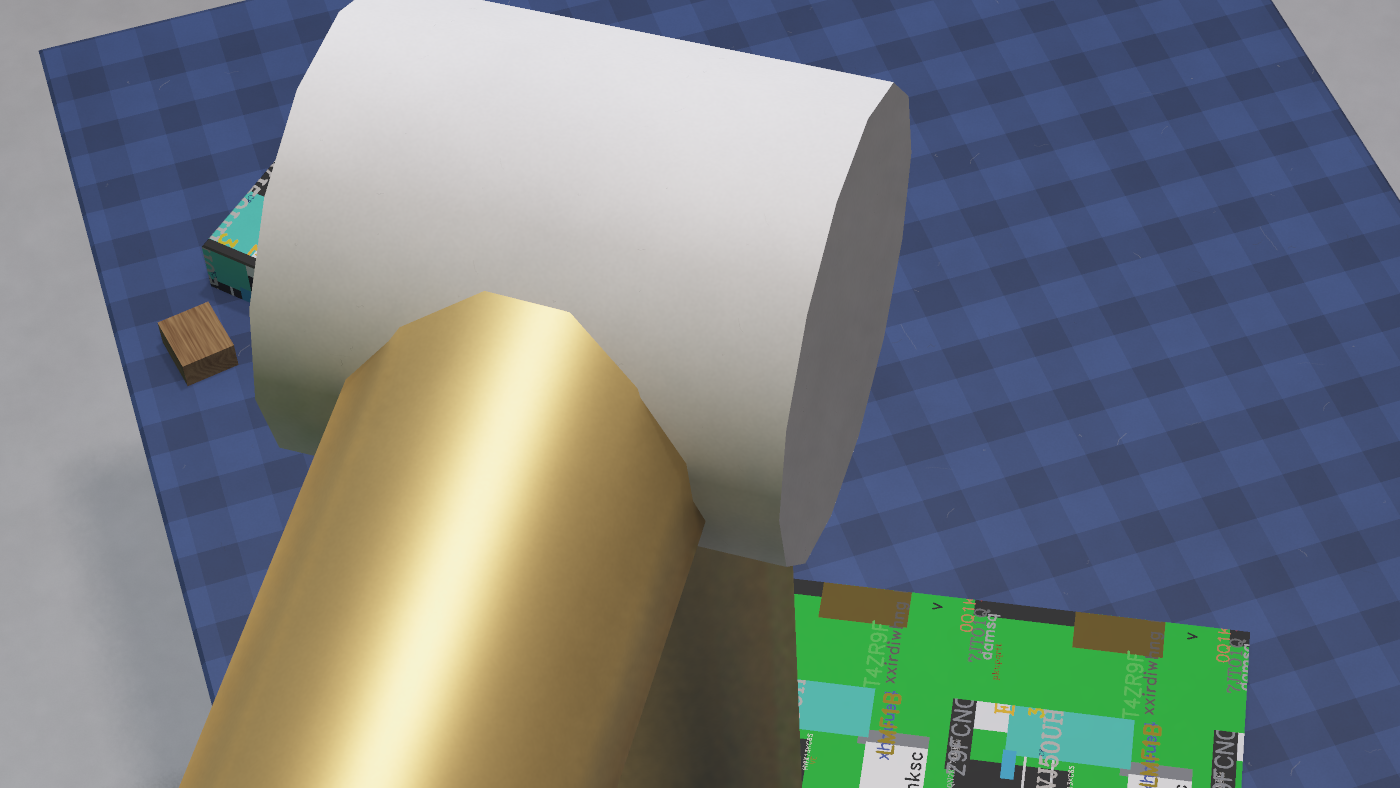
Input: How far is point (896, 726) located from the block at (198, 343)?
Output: Around 35.6 centimeters.
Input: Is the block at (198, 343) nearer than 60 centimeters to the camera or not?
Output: Nope.
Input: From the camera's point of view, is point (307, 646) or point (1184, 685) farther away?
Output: Point (1184, 685).
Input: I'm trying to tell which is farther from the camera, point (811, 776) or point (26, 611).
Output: Point (26, 611).
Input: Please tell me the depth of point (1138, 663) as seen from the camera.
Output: Around 118.0 centimeters.
